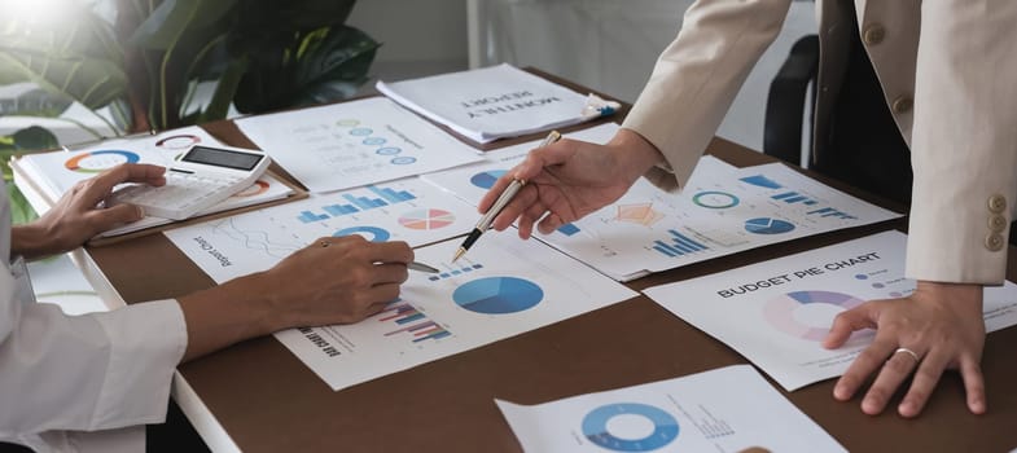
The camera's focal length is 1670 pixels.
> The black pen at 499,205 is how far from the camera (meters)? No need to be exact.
Approximately 1.3 m
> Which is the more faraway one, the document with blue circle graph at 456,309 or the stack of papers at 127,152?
The stack of papers
